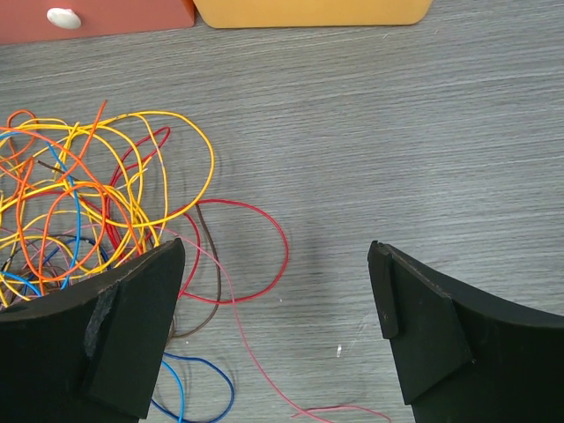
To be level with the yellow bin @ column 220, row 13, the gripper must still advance 7.9 inches.
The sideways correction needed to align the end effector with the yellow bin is 1.8 inches to the left.
